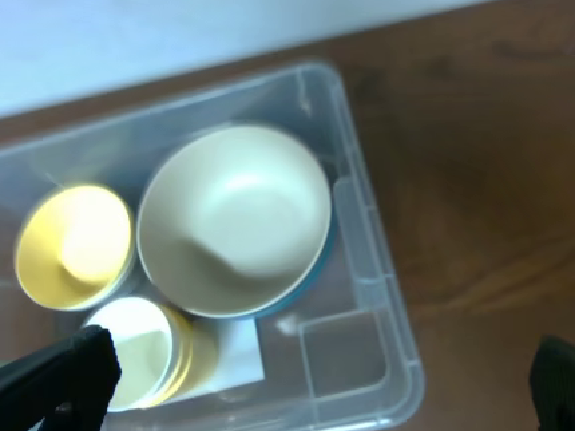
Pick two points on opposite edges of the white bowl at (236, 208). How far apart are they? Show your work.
Real size ≈ 16.4 cm
Edges: (163, 292), (306, 149)
Apparent size = √((306 - 163)² + (292 - 149)²) = 202 px
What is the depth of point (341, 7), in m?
0.496
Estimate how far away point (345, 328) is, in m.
0.411
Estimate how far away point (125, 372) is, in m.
0.316
